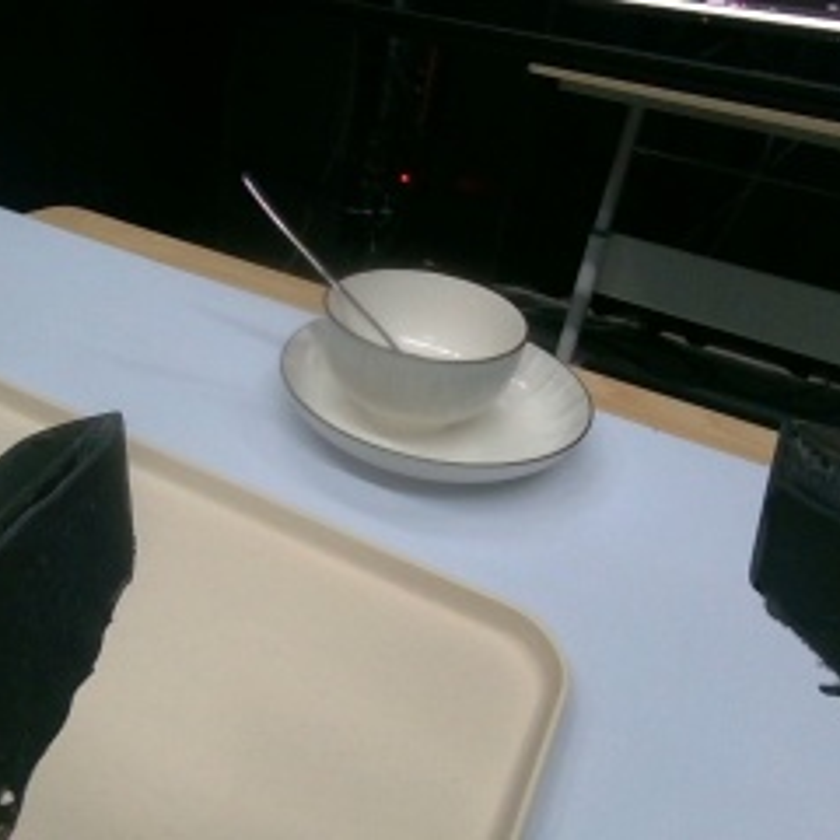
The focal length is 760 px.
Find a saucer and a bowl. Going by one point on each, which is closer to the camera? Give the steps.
Saucer: at (530, 428), depth ≈ 43.4 cm
Bowl: at (425, 386), depth ≈ 37.8 cm
Compare the depths: 37.8 < 43.4
Answer: bowl
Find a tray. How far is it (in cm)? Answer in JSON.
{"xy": [320, 701], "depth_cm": 27.4}
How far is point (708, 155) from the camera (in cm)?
177.6
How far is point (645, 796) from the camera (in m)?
0.260
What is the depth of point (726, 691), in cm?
30.6
